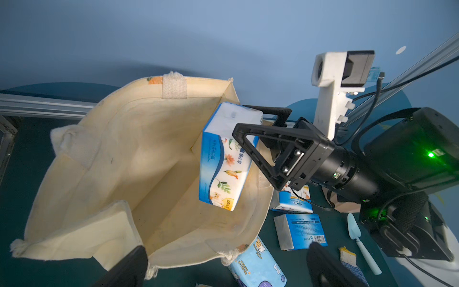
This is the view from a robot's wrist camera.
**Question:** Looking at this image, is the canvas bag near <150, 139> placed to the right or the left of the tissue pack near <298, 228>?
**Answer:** left

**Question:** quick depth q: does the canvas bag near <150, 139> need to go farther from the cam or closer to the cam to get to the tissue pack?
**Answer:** farther

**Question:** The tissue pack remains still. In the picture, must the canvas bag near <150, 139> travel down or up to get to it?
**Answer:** down

